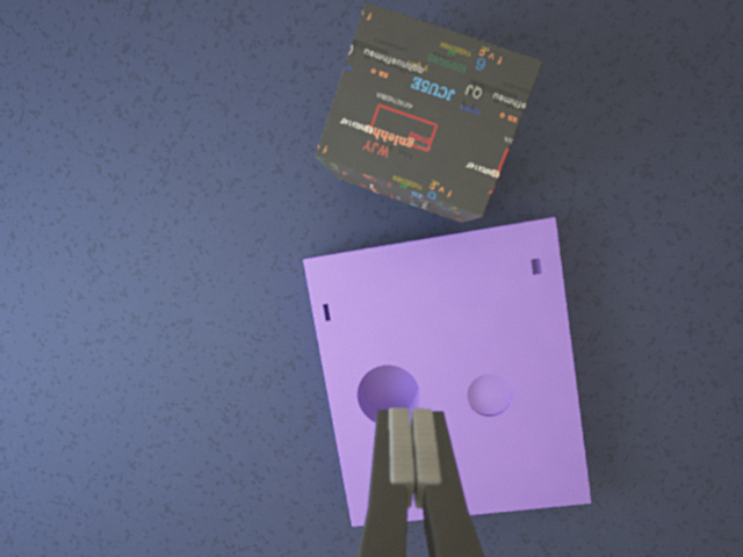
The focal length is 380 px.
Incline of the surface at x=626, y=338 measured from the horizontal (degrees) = 0
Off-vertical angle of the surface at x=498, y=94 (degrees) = 90
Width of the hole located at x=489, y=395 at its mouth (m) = 0.03
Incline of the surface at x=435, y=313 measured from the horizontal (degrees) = 0
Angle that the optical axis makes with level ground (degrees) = 83
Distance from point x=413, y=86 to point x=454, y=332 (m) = 0.16
